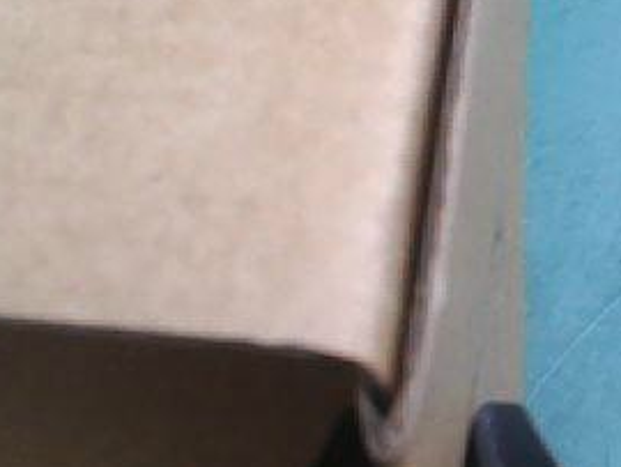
From this vantage point, how far off is the spot at pixel (580, 247)? -> Roughly 300 mm.
Depth of the spot at pixel (583, 159) from the viewer? -> Approximately 309 mm.
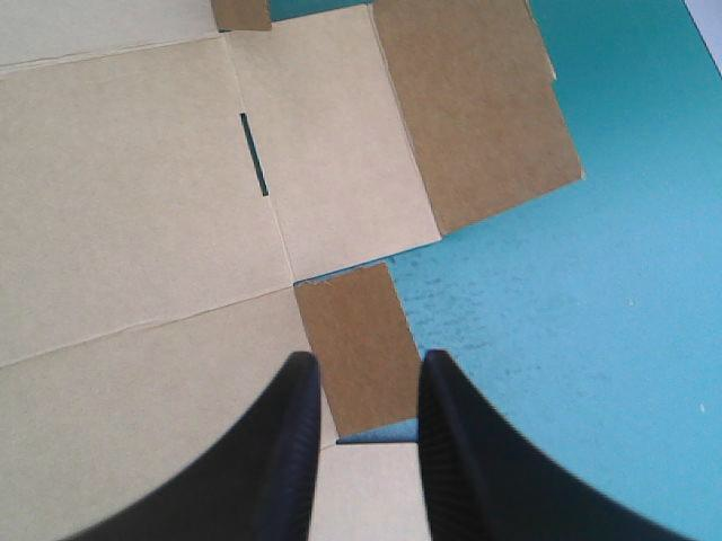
From this vantage point, how far off is the spot at pixel (715, 232)? -> Roughly 421 mm.
Depth of the spot at pixel (651, 504) from the viewer? -> Approximately 368 mm.
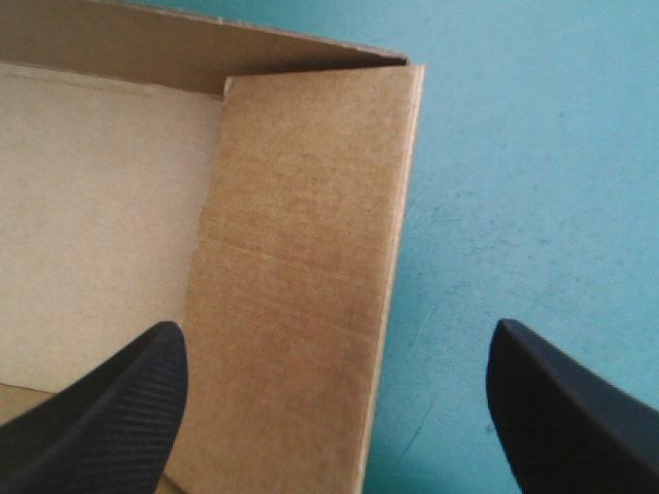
From this vantage point, how far off is the spot at pixel (301, 219)? -> Roughly 188 mm.
Depth of the spot at pixel (617, 478) from the viewer? -> Approximately 71 mm.
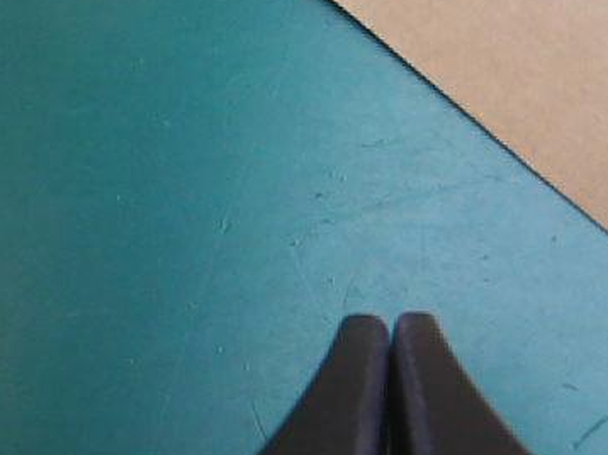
From this vantage point, how far off is the spot at pixel (484, 435)? -> Roughly 87 mm.
Depth of the spot at pixel (265, 253) from the viewer? -> Approximately 239 mm.
